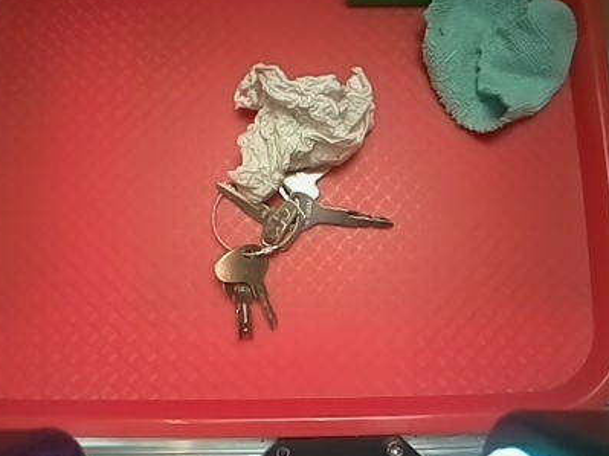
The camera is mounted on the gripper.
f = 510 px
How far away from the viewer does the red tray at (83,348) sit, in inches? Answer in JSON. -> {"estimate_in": 10.8}
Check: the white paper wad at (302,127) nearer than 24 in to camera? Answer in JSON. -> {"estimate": true}
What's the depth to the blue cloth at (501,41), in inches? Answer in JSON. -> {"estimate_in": 12.3}
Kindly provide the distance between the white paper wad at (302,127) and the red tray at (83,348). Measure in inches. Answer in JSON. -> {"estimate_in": 7.0}
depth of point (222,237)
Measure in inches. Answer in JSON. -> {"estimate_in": 11.5}
